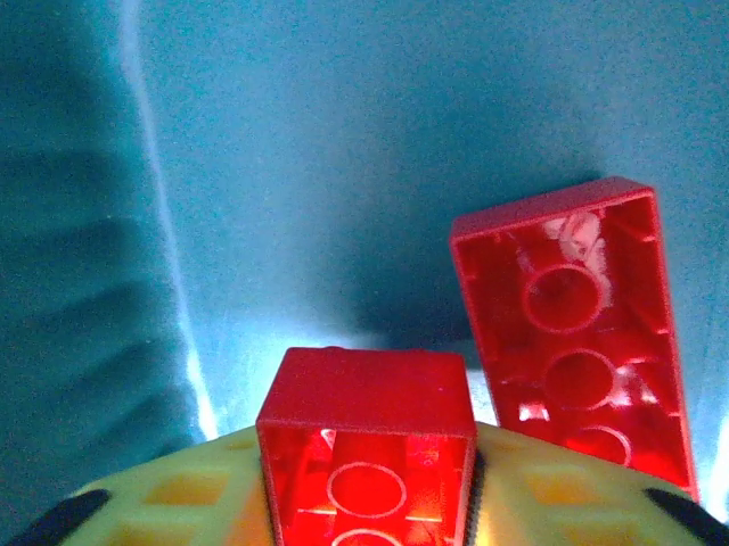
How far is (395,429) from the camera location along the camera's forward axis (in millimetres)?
68

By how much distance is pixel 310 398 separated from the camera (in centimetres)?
7.4

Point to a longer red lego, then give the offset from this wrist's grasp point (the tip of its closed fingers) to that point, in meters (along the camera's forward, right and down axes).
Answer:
(575, 336), offset (-0.010, 0.038, -0.024)

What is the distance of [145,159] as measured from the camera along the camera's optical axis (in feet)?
0.346

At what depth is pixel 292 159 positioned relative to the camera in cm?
10.4

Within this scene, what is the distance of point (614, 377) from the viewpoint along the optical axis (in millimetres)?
79

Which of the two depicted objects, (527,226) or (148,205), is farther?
(148,205)

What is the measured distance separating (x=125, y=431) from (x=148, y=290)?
1.34 inches

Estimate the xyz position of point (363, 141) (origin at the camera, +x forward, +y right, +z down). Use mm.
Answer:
(98, 0, -30)

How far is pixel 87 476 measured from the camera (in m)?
0.094

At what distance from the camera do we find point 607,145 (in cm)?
8.9

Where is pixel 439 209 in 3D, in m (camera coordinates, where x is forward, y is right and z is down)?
(0.099, 0.016, -0.015)

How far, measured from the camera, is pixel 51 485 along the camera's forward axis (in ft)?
0.280

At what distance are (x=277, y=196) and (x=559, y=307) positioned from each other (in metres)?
0.067

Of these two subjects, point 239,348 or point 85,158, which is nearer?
point 85,158

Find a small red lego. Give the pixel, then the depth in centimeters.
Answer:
(365, 393), 7.5 centimeters

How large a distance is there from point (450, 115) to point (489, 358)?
0.050 m

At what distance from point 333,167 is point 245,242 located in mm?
30

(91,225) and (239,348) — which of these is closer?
(91,225)
